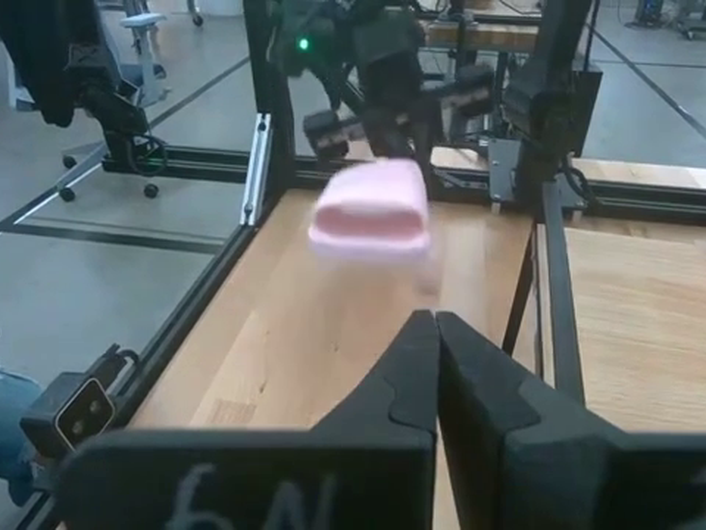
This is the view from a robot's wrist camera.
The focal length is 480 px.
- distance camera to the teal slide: Can't see any teal slide.
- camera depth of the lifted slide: 0.375 m.
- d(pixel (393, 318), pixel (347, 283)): 0.075 m.
